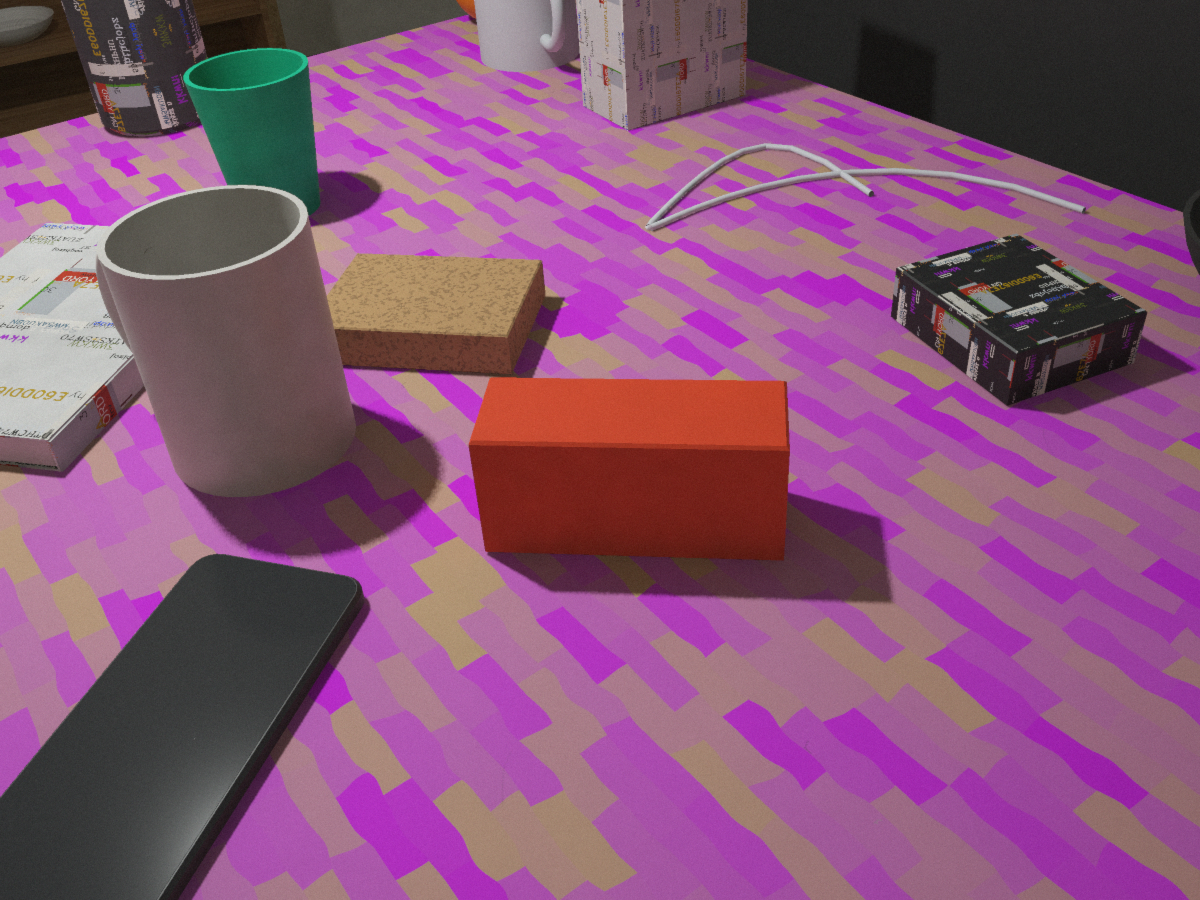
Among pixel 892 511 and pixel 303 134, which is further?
pixel 303 134

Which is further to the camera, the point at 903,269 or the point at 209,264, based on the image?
the point at 903,269

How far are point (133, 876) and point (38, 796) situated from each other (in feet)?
0.16

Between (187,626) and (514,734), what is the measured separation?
131 millimetres

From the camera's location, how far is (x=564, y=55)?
90.0 centimetres

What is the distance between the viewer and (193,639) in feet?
1.36

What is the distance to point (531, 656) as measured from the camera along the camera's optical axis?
1.343 feet

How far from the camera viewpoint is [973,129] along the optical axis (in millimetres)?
888

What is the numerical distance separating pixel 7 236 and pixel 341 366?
339 mm

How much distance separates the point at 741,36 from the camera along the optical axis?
80.0cm

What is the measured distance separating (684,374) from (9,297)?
0.36 metres

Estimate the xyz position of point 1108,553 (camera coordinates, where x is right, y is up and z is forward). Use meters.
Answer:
(0.192, -0.039, 0.434)

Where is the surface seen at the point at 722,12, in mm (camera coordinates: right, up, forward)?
(83, 298, 781)

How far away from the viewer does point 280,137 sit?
0.67 metres

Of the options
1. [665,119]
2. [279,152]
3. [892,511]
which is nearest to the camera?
[892,511]

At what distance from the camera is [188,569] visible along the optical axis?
44.5cm

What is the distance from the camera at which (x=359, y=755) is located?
379 millimetres
